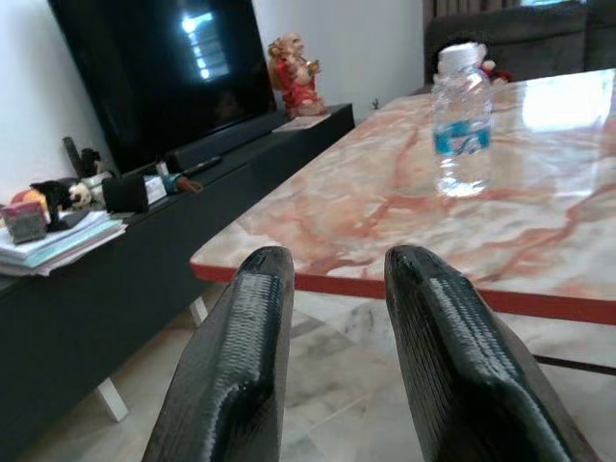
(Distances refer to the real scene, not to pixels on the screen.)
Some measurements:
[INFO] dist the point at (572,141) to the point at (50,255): 993 millimetres
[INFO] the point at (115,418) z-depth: 1163 millimetres
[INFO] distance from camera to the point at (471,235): 339 millimetres
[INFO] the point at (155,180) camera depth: 1179 millimetres
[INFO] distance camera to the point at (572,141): 491 millimetres
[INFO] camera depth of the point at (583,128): 528 millimetres
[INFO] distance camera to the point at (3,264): 886 millimetres
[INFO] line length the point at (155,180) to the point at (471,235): 1049 millimetres
